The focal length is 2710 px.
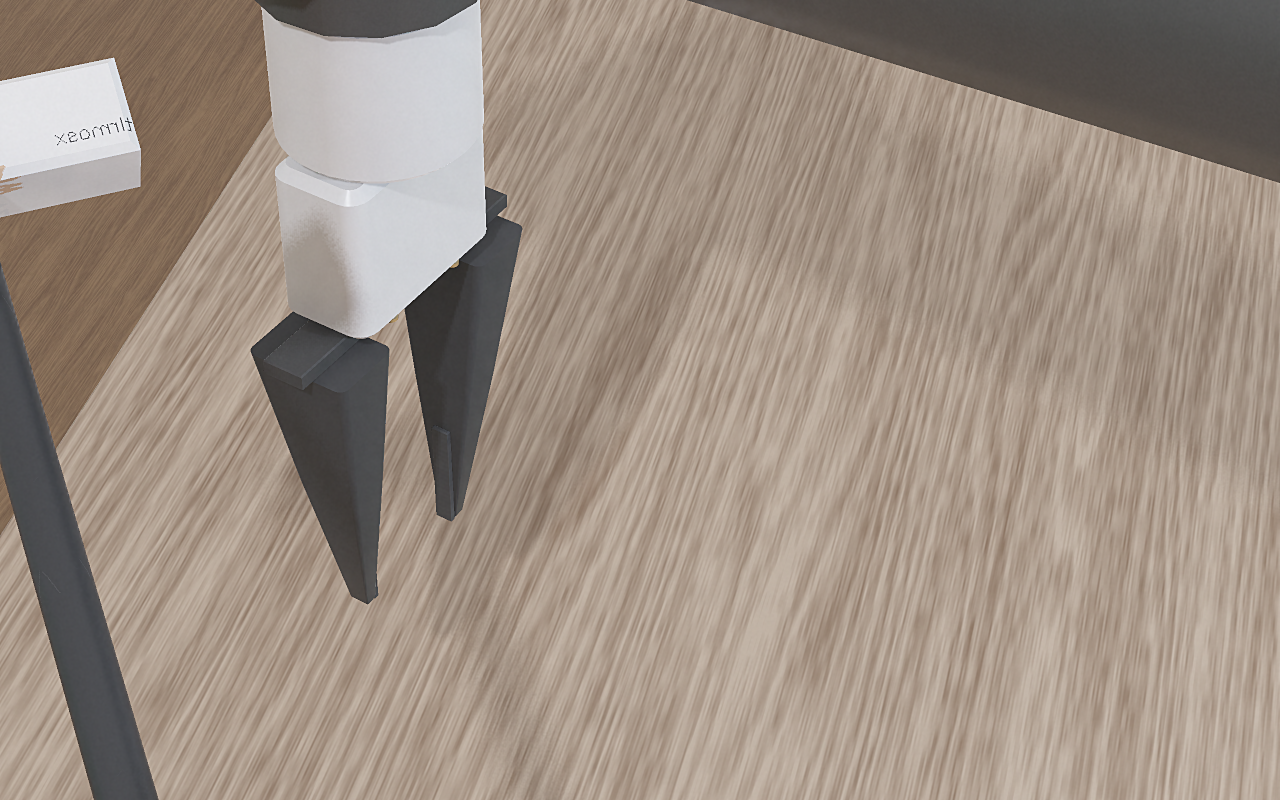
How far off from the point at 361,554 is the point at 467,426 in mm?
63

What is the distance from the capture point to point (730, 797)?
101.4 centimetres

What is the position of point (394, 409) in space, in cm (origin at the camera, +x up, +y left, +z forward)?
(-0.4, 10.9, 120.6)

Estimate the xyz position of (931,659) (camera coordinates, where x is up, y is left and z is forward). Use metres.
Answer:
(-0.102, -0.115, 1.069)

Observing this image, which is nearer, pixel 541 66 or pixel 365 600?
pixel 365 600

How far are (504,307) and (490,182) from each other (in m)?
0.419

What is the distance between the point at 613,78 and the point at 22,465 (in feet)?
2.887

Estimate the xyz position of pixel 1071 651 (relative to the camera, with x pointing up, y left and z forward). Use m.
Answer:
(-0.099, -0.171, 1.071)

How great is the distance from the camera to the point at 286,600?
43.61 inches

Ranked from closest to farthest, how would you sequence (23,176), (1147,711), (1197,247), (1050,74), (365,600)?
(1050,74) < (23,176) < (365,600) < (1147,711) < (1197,247)

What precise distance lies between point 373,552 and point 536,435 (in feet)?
0.840

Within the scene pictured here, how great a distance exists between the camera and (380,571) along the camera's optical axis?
1120 mm

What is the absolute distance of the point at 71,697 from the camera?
0.542m

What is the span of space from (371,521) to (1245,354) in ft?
1.552

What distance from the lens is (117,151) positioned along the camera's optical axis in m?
0.640

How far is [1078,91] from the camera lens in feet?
1.714

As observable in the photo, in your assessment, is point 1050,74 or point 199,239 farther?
point 199,239

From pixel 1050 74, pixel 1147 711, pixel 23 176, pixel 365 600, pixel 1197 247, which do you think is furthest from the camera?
pixel 1197 247

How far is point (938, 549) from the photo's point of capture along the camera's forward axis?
1121 millimetres

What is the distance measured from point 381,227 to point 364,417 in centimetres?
7.0

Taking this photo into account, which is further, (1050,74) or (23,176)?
(23,176)

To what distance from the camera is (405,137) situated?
81.8cm

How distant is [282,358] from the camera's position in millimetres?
860
